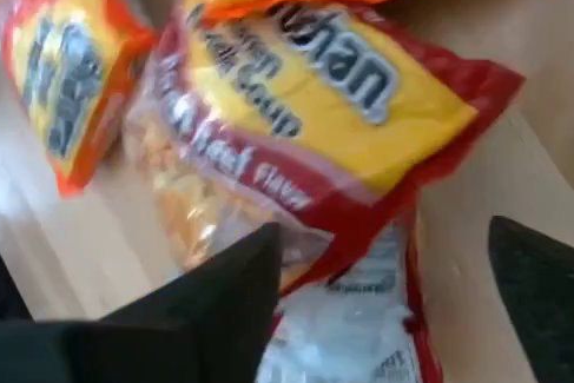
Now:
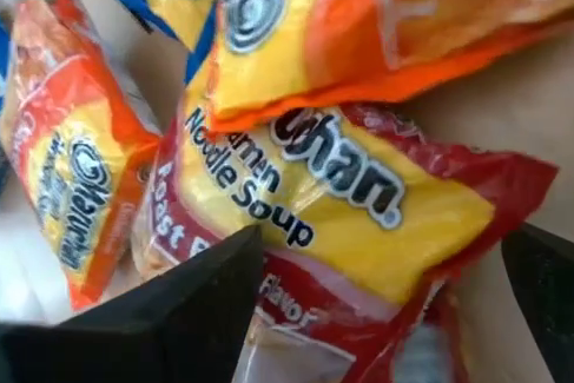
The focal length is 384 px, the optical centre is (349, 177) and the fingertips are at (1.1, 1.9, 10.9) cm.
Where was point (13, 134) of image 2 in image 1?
out of view
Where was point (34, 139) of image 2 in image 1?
[20, 21]
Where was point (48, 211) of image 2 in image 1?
[35, 98]
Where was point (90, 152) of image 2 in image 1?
[82, 38]
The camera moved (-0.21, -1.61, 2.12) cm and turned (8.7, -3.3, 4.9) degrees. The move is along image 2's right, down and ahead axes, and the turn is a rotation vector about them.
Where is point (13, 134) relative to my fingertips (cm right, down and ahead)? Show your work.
In image 1: out of view, so can't triangulate
Estimated depth ≈ 18.5 cm
Right of the camera ≈ -16.4 cm
Down from the camera ≈ -2.1 cm
From the fingertips = (right, down, depth) - fingertips = (-16.4, -2.1, 18.5) - (1.1, 1.9, 10.9) = (-17.5, -4.0, 7.6) cm
Is that point where the fingertips would close? no
